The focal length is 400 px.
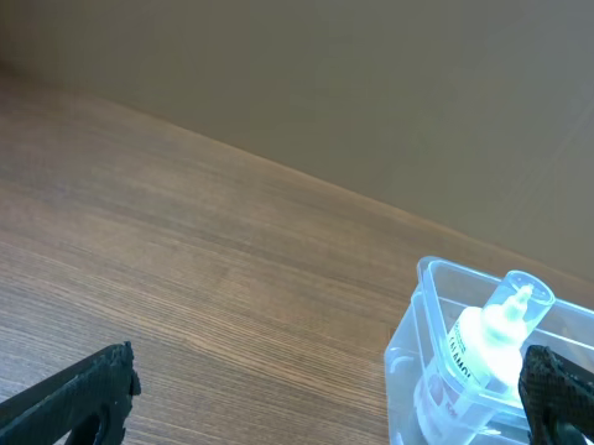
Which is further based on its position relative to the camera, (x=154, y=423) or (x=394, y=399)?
(x=394, y=399)

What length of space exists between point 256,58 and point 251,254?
293mm

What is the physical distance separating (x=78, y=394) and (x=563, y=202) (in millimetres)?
661

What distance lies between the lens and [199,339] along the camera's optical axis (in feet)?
1.000

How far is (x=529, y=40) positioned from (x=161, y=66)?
0.492m

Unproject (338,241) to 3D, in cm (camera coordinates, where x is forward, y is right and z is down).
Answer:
(48.3, 5.1, 2.3)

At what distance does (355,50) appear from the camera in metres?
0.524

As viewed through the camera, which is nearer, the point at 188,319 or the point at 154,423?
the point at 154,423

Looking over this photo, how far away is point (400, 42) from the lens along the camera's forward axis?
509 millimetres

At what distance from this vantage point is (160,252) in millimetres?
373

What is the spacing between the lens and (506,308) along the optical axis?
0.229m

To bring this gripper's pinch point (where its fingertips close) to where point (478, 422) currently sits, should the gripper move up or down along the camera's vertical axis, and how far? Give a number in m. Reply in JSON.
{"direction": "down", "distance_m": 0.073}

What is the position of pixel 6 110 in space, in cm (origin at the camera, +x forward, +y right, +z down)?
(50.6, -34.4, -13.4)

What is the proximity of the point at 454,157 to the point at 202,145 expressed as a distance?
36.6 cm

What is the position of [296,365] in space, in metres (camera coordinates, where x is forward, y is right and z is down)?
(0.310, 0.000, 0.110)

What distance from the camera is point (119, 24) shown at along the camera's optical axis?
1.861ft

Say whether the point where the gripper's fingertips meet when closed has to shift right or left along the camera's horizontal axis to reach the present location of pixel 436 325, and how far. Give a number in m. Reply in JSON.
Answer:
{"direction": "right", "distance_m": 0.081}

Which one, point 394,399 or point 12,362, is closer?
point 12,362

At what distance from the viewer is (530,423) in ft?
0.284

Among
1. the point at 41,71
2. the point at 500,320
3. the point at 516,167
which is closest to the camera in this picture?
the point at 500,320

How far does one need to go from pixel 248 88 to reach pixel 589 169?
50.1cm

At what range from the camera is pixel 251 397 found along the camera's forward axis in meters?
0.276

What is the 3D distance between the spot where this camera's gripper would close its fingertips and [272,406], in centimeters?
20.3

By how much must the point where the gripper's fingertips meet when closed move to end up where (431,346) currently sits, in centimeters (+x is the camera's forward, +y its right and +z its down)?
(14.6, 7.6, 4.3)

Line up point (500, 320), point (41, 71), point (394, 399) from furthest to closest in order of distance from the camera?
point (41, 71) > point (394, 399) > point (500, 320)

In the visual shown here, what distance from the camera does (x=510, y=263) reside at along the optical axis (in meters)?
0.579

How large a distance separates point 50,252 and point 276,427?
225mm
